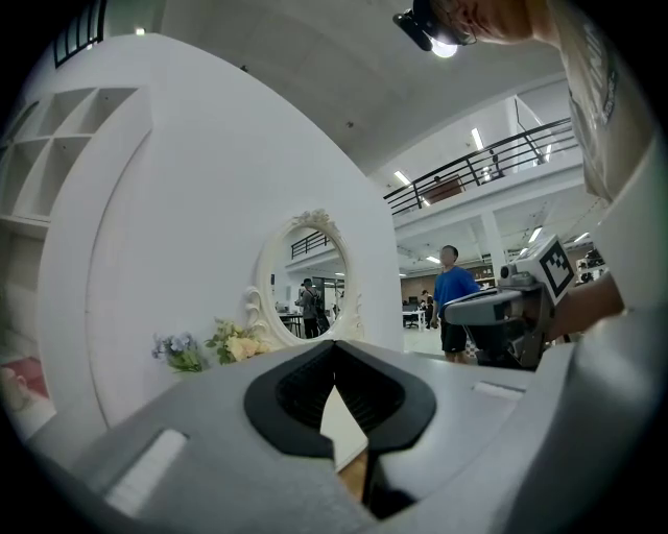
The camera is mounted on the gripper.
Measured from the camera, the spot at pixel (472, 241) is 3.079 m away.
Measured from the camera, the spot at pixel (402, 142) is 3.045 m away.
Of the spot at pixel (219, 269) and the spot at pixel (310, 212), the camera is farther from the spot at pixel (310, 212).
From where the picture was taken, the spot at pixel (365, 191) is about 1.329 m away.
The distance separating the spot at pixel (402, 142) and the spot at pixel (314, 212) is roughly 3.881 m.
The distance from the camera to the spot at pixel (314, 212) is 0.843 m.
